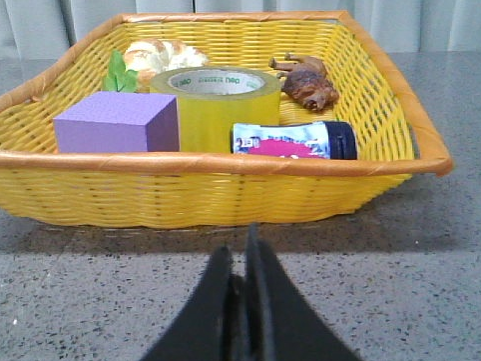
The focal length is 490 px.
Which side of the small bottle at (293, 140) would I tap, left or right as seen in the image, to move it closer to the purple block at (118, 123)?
Right

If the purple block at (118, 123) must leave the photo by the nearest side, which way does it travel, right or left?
Left

